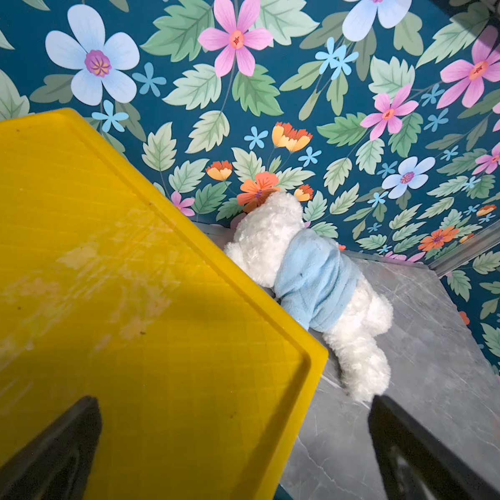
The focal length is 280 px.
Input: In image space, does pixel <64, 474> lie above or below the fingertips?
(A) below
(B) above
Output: A
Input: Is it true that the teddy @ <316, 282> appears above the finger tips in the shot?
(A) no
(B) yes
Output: B
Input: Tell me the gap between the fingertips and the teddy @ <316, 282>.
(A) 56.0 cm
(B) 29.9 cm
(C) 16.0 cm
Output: B
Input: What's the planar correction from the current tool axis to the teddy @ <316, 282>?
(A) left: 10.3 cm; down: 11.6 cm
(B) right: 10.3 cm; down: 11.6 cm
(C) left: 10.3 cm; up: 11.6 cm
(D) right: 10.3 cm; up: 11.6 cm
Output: B
